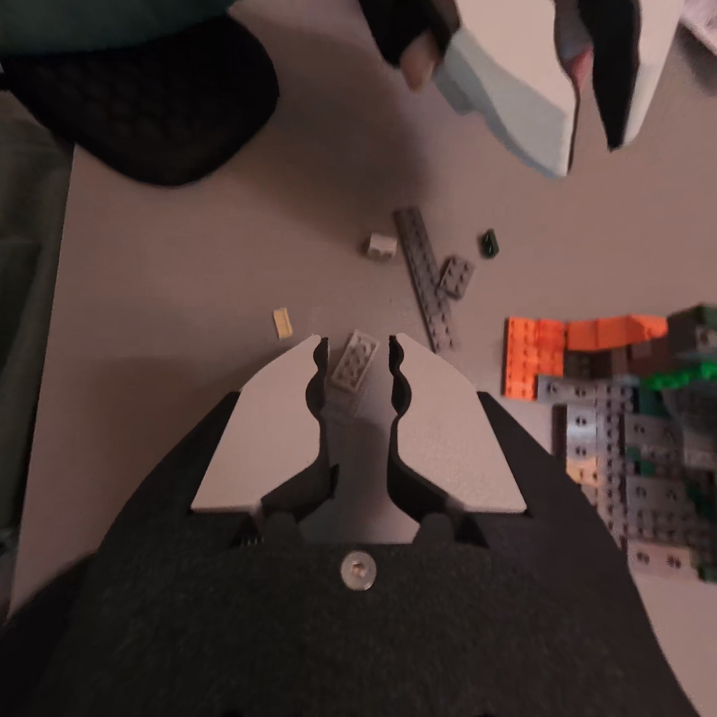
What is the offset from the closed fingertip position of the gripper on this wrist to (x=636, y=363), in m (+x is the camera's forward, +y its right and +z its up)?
(0.001, 0.134, -0.011)

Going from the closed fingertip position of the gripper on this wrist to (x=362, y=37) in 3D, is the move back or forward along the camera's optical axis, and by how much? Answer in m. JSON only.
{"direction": "forward", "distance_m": 0.073}

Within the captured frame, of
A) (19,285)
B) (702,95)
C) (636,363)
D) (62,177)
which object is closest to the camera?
(636,363)

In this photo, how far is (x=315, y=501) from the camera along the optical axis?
0.078 meters

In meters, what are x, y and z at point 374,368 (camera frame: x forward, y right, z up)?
(0.174, 0.009, -0.006)

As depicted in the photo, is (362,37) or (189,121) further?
(362,37)

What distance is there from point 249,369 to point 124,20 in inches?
8.04

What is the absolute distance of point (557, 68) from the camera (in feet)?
0.283

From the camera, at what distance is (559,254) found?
19.0 cm

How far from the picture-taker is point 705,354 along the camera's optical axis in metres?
0.108

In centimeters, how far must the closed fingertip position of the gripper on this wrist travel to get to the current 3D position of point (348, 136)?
15.2

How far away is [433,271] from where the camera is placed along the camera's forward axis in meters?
0.183

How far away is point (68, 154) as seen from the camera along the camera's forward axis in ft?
0.656

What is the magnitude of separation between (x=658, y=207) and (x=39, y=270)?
0.387 m

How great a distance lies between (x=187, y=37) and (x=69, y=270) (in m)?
0.163

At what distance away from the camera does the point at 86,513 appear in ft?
0.512

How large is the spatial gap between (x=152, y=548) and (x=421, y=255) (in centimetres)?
18.0

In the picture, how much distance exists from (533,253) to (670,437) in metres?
0.127

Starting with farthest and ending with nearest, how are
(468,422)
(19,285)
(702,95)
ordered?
1. (702,95)
2. (19,285)
3. (468,422)

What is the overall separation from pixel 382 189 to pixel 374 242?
0.042 metres

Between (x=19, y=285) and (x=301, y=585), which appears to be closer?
(x=301, y=585)

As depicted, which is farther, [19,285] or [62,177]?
[62,177]

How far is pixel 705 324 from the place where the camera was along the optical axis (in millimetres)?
105

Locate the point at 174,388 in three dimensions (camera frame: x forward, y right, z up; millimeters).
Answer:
(169, -103, -17)

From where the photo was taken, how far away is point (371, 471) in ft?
0.538

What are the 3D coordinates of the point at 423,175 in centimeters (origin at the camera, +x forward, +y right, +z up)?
(19.8, 4.3, 12.0)

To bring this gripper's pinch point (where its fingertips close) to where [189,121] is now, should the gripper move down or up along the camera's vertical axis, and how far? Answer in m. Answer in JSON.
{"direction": "up", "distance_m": 0.133}
